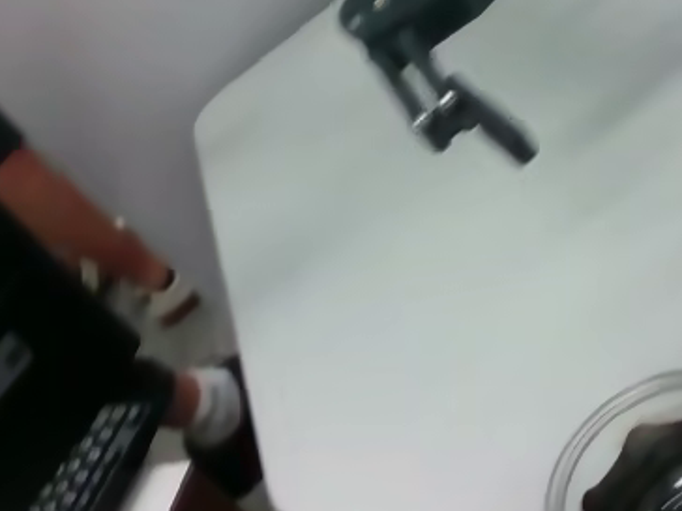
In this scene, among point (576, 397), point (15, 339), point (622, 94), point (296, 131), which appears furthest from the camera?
point (15, 339)

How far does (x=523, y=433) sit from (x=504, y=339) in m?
0.050

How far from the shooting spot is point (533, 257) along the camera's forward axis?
488 mm

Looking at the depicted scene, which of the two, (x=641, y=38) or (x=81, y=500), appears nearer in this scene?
(x=641, y=38)

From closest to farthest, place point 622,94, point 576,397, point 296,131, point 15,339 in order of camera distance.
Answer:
point 576,397 → point 622,94 → point 296,131 → point 15,339

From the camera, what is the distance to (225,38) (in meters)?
0.812

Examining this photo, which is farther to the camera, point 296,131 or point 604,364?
point 296,131

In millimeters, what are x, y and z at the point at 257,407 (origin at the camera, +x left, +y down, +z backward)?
(39, 71, -546)

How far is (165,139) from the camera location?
84.4cm

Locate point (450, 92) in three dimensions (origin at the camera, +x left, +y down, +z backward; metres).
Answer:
(-0.038, -0.057, -0.393)

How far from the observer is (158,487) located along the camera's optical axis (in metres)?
0.902

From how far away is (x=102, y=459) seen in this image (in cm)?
90.3

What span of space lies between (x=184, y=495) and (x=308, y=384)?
387 mm

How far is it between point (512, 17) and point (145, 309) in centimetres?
163.7

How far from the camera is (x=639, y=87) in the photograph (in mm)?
514

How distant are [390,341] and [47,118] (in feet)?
1.326

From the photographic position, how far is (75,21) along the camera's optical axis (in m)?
0.783

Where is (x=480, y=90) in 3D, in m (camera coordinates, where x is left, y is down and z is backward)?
(-0.074, -0.088, -0.594)

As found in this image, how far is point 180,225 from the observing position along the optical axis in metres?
0.885

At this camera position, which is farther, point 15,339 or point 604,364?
point 15,339

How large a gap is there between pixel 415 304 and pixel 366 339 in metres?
0.028

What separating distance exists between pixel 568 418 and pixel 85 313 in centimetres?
50.0

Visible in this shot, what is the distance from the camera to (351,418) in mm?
498
